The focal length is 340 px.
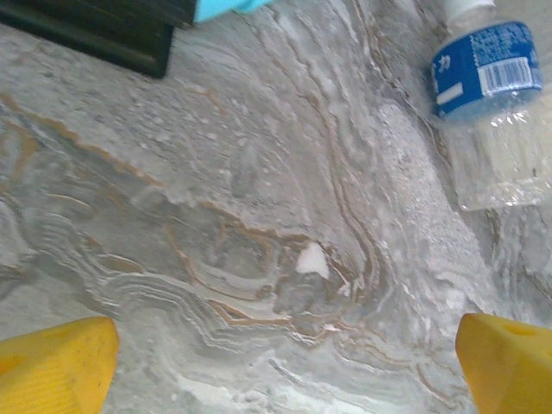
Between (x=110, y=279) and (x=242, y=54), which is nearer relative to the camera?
(x=110, y=279)

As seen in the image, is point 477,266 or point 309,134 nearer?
point 309,134

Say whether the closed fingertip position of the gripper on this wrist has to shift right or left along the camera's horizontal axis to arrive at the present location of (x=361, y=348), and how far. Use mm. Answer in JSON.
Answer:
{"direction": "right", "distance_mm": 45}

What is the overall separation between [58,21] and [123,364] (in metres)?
0.13

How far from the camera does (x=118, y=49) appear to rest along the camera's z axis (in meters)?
0.13

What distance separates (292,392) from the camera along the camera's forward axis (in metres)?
0.16

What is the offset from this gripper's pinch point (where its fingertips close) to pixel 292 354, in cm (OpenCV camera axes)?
(0.5, 3.7, 7.3)

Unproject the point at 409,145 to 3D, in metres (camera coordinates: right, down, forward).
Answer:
(0.091, -0.044, 0.238)

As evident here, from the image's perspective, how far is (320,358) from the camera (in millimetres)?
174

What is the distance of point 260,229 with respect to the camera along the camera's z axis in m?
0.17

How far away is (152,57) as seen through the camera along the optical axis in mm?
140

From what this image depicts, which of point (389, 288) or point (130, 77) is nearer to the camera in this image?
point (130, 77)

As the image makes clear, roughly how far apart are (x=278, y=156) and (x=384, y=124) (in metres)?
0.09

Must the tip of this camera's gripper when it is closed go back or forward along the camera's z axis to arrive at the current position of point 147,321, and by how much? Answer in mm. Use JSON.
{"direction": "forward", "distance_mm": 40}

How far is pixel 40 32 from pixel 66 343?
11.3cm

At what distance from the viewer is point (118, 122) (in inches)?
5.37

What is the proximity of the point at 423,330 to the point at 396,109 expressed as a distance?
0.493ft

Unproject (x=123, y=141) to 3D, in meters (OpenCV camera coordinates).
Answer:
(-0.063, -0.027, 0.137)

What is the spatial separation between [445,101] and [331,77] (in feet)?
0.30

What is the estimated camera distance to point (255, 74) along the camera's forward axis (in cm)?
17.6

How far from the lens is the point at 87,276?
124mm

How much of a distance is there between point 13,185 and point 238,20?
0.13m

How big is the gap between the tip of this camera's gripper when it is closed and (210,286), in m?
0.06

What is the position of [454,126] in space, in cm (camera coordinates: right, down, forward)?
(12.4, -5.8, 23.9)

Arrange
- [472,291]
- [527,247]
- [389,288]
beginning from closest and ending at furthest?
[389,288] → [472,291] → [527,247]

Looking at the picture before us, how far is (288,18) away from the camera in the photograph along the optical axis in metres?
0.19

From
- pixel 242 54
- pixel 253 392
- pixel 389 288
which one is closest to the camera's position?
pixel 253 392
